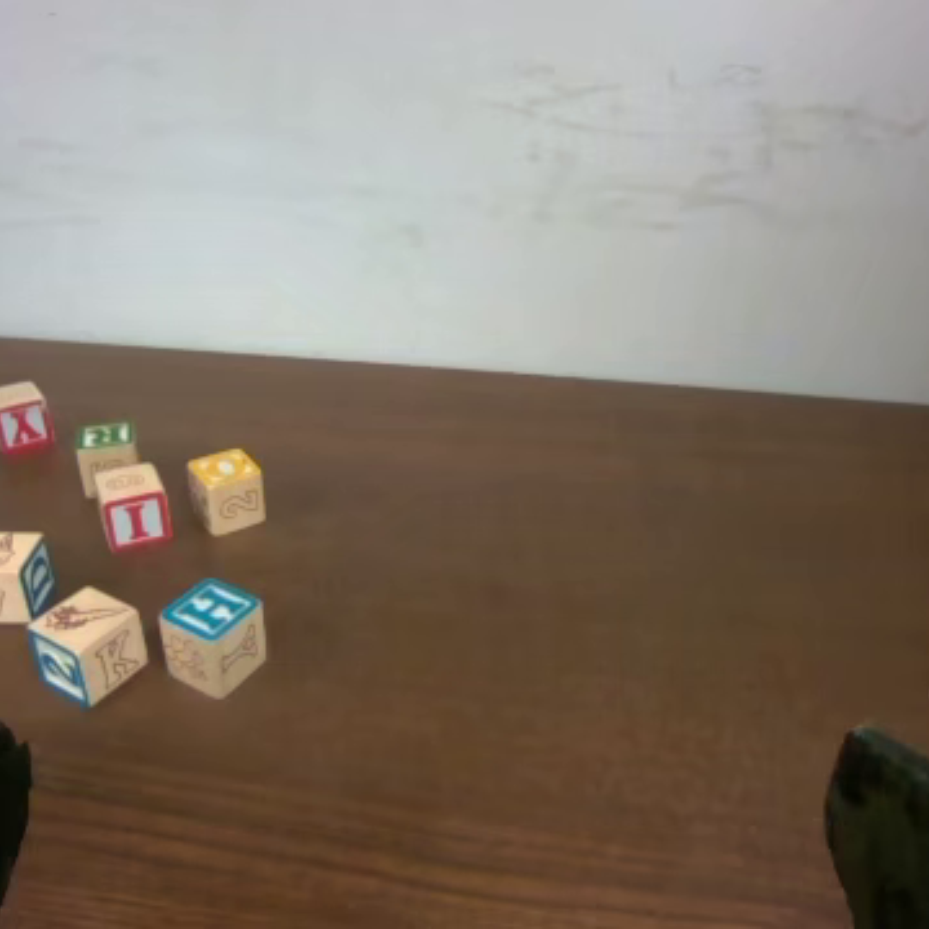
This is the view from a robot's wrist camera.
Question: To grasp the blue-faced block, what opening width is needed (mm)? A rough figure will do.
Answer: about 46 mm

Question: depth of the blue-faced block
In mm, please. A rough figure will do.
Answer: about 321 mm

